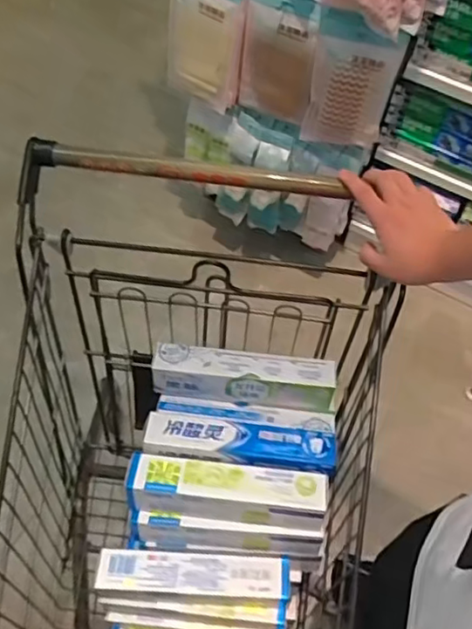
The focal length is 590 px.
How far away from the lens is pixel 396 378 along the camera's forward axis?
1517mm

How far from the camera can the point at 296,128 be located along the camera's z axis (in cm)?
126.6

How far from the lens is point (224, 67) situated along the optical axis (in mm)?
1162

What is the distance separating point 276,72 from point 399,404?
855mm

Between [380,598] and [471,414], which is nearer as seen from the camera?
[380,598]

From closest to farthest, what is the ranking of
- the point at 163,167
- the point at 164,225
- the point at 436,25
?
the point at 163,167
the point at 436,25
the point at 164,225

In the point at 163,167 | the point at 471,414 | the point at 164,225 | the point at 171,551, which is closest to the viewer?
the point at 163,167

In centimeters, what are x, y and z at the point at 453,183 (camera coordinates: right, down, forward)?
(50.6, -30.5, 134.7)

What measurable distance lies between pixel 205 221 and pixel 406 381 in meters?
0.69

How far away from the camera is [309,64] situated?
1.10 meters

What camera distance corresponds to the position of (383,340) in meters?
0.69

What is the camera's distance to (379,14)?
82.8 centimetres

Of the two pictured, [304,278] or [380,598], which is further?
[304,278]

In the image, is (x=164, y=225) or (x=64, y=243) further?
(x=164, y=225)

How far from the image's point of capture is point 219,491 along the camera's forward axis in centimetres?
68.1

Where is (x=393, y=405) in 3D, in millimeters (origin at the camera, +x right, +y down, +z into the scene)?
(394, 224, 1504)

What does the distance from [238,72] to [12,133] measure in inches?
41.44

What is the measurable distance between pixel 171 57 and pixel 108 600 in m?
1.09

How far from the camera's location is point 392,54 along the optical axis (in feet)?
3.20

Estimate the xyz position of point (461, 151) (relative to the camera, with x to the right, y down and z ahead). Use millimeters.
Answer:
(502, -363, 1279)

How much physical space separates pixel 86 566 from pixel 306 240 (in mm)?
874

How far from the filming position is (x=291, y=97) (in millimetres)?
1187

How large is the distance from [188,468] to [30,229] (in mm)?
335
